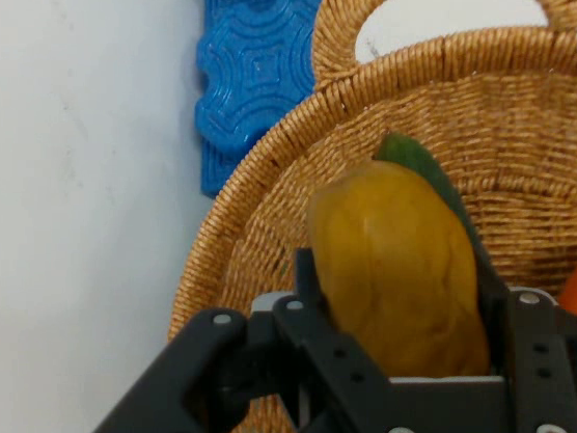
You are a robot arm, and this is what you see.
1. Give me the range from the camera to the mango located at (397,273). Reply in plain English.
That's 6.2 inches.
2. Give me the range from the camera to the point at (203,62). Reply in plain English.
That's 18.8 inches.
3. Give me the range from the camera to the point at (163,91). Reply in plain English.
That's 18.6 inches.
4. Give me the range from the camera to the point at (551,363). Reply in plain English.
That's 4.4 inches.
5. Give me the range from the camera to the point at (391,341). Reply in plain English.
That's 6.1 inches.
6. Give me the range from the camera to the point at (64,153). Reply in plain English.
That's 14.8 inches.
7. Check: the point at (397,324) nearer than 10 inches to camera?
Yep.
